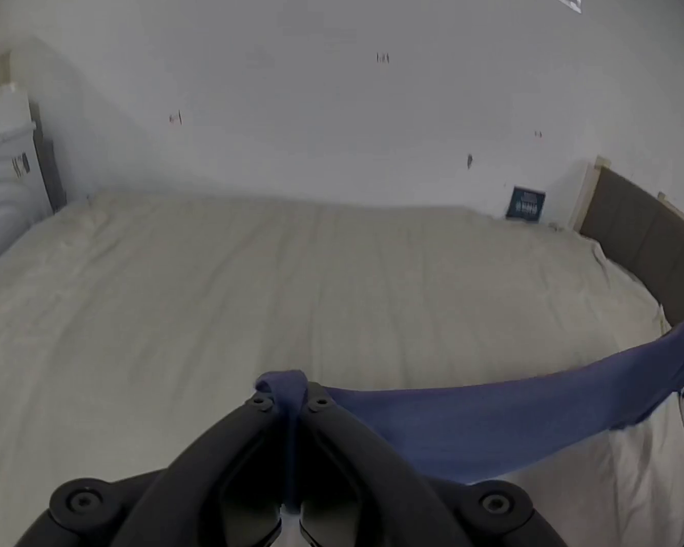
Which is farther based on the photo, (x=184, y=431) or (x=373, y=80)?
(x=373, y=80)

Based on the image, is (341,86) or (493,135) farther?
(493,135)

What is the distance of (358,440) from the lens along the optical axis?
74mm

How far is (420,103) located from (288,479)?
3.109ft

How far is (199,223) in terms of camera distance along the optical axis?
0.68m

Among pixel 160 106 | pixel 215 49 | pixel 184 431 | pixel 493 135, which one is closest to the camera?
pixel 184 431

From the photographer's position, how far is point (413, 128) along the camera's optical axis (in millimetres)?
825

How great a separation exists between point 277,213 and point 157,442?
643mm

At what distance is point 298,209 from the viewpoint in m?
0.81

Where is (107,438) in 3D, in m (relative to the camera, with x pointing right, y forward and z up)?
(-0.269, 0.233, -0.209)

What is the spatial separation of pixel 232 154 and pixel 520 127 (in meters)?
1.00

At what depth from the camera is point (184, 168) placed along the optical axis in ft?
2.75

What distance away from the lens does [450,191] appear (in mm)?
954

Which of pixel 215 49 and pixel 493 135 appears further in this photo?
pixel 493 135

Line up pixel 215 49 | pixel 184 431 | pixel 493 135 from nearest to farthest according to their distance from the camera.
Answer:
1. pixel 184 431
2. pixel 215 49
3. pixel 493 135

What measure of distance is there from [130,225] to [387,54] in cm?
88.0

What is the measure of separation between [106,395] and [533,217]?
54.35 inches

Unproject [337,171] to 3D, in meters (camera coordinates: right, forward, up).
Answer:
(-0.009, 0.894, 0.325)

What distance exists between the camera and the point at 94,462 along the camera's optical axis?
203mm

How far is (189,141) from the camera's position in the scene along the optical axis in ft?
2.58

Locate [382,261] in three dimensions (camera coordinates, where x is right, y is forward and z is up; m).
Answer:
(0.090, 0.630, 0.026)

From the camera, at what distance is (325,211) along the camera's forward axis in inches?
32.32

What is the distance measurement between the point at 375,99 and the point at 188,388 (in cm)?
86.1
